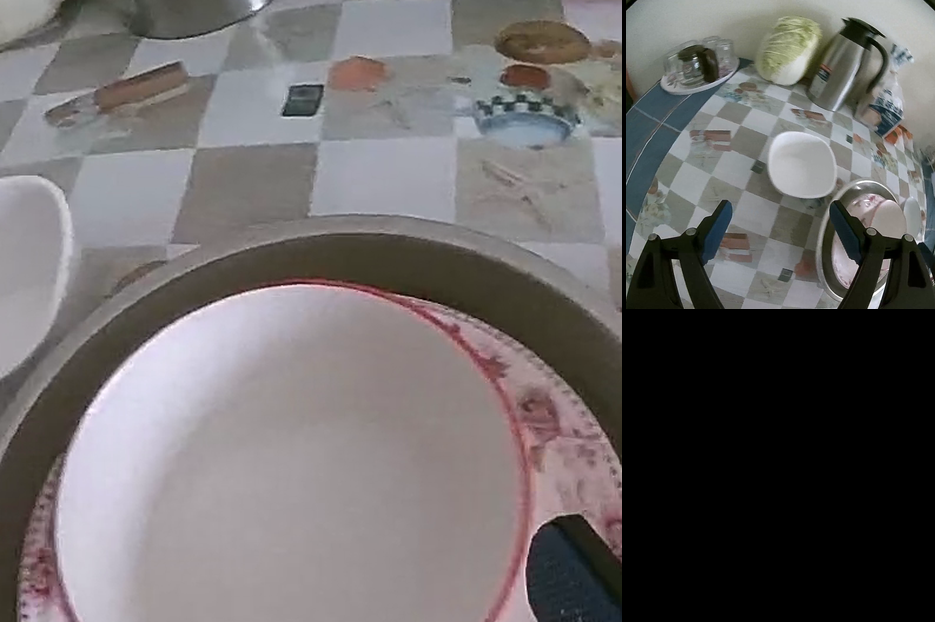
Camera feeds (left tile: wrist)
quick q: the surface at <241, 199> under 80cm from the cam? Return a boolean.
Answer: True
Judge whether the surface at <607, 260> lies more than 21cm away from the camera. Return a boolean.
Answer: True
How far is the surface at <246, 370> from where the picture was taken in cm? Just the number.
Answer: 20
Say the depth of the surface at <559, 113>. Measure in cm. Just the number.
Answer: 33
Is the surface at <504, 36> more than 70cm from where the picture was taken? Return a boolean.
Answer: False
Distance of the surface at <212, 272> from the lens in cm? Just the number.
Answer: 25
Distance between the surface at <246, 370> and the surface at <607, 260> please
Measure in cm. Just the number.
Answer: 17
